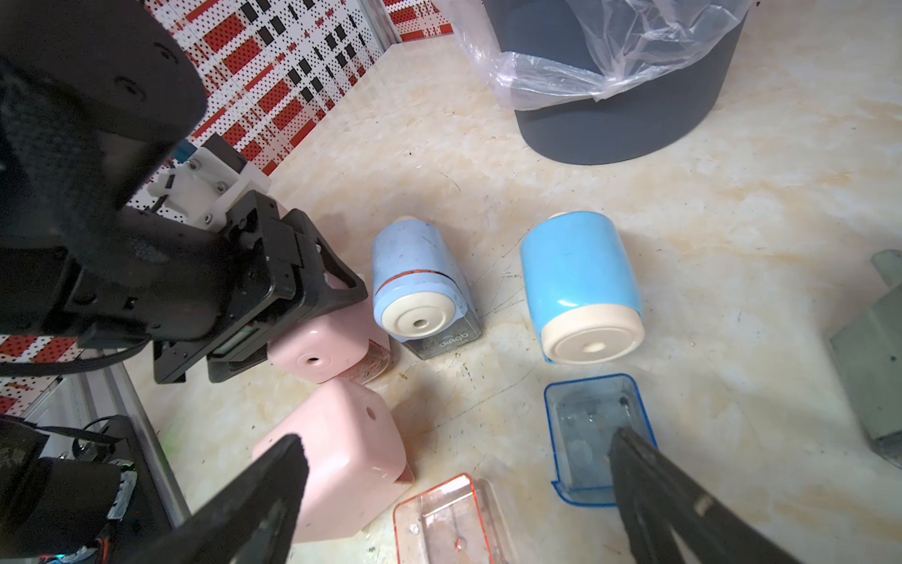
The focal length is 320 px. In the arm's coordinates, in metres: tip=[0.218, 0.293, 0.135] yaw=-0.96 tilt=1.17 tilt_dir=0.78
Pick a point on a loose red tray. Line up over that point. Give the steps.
Loose red tray: pixel (448, 522)
Spot straight below the gripper: (532, 503)
Gap right in the picture ≈ -0.053 m
Gap up in the picture ≈ -0.008 m
Picture right, in the arm's axes = (cos(yaw), sin(yaw)) = (cos(-0.96), sin(-0.96)) = (0.574, -0.819)
Picture up, in the arm's axes = (-sin(yaw), cos(yaw)) = (0.819, 0.574)
Move = gap right · picture right + gap up · picture up = -0.053 · (0.574, -0.819) + (-0.008) · (0.819, 0.574) = (-0.037, 0.039) m
Goal = tip + move = (0.218, 0.293) + (-0.037, 0.039) = (0.181, 0.332) m
Distance to move = √((-0.037)² + 0.039²) = 0.054 m
Lined up before the move (within 0.02 m)? 0.054 ≥ 0.02, so no
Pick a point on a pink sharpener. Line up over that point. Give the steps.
Pink sharpener: pixel (327, 349)
Spot straight below the gripper: (532, 503)
Gap right in the picture ≈ -0.114 m
Gap up in the picture ≈ 0.078 m
Picture right, in the arm's axes = (cos(yaw), sin(yaw)) = (cos(-0.96), sin(-0.96)) = (0.574, -0.819)
Picture up, in the arm's axes = (-sin(yaw), cos(yaw)) = (0.819, 0.574)
Move = gap right · picture right + gap up · picture up = -0.114 · (0.574, -0.819) + 0.078 · (0.819, 0.574) = (-0.002, 0.138) m
Goal = tip + move = (0.218, 0.293) + (-0.002, 0.138) = (0.216, 0.431) m
Distance to move = √((-0.002)² + 0.138²) = 0.138 m
Lined up before the move (within 0.02 m)? 0.138 ≥ 0.02, so no
